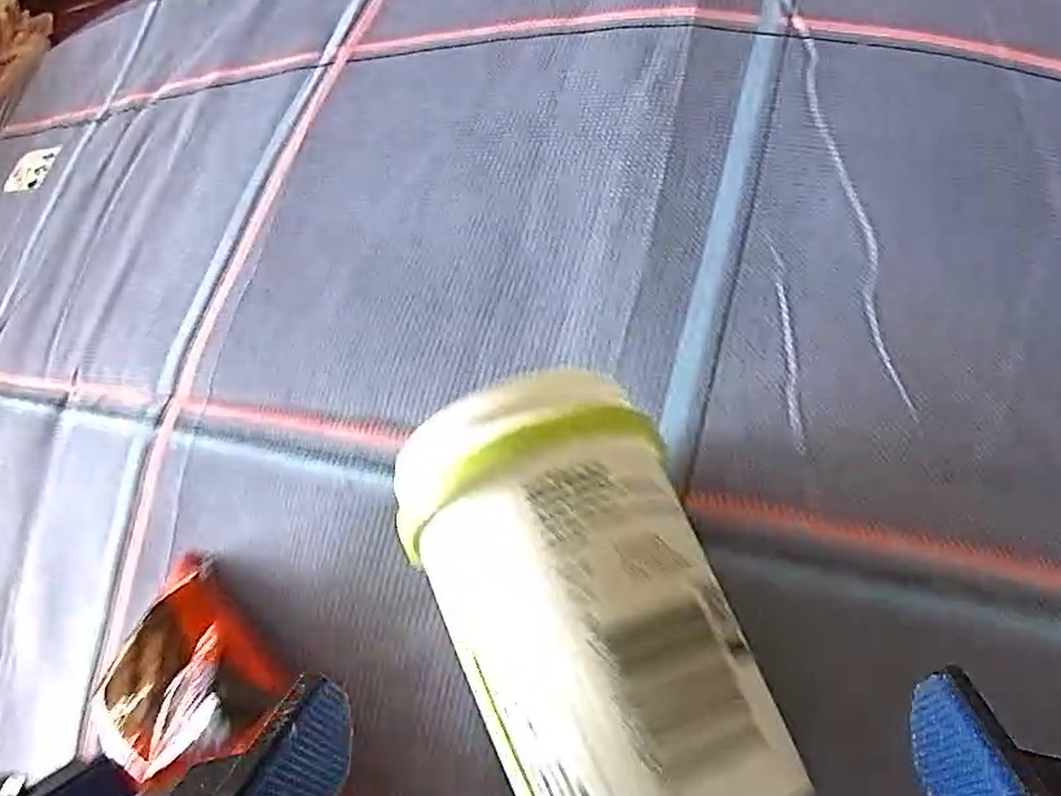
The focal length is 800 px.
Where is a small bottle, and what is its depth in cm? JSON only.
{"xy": [638, 731], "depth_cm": 11.9}
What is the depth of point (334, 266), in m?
0.229
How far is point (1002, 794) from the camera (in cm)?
8.1
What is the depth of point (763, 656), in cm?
16.5
